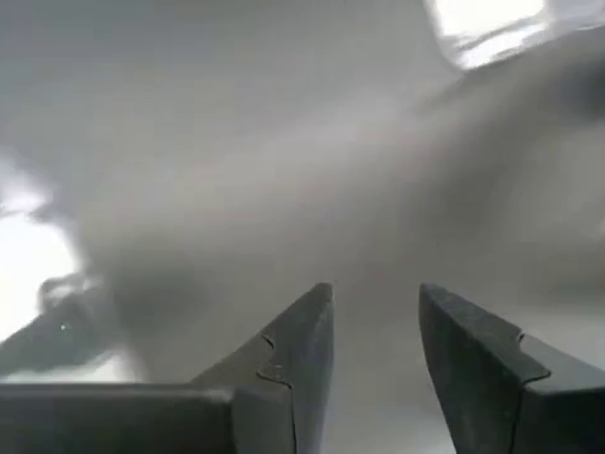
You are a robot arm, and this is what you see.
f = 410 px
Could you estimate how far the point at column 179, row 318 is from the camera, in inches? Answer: 9.7 in
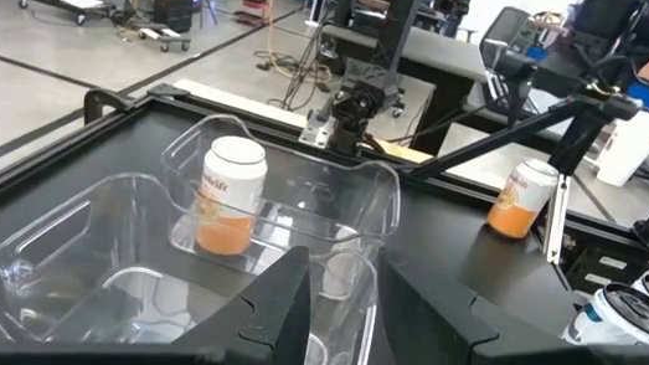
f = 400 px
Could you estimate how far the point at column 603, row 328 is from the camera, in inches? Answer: 12.1 in
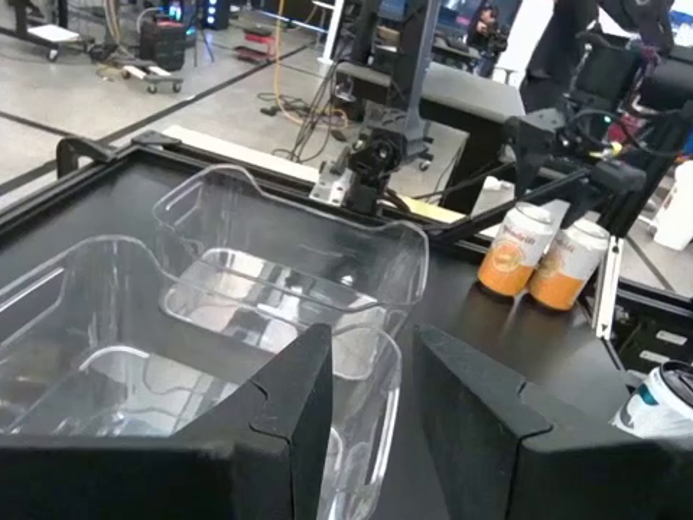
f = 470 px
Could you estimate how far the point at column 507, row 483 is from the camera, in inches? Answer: 2.4 in
